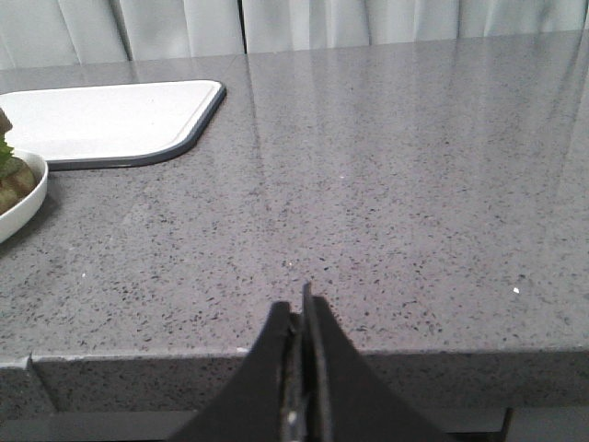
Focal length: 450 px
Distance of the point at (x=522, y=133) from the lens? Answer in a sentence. It's about 15 inches away.
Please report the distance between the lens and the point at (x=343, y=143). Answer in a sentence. The camera is 15 inches from the point at (x=343, y=143).
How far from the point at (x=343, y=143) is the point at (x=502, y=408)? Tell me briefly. ~10 inches
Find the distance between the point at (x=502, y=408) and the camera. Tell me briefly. Roughly 8 inches.
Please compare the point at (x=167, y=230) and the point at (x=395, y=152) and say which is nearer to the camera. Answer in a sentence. The point at (x=167, y=230) is nearer.
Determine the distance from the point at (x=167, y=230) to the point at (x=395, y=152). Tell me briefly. 7 inches or so.
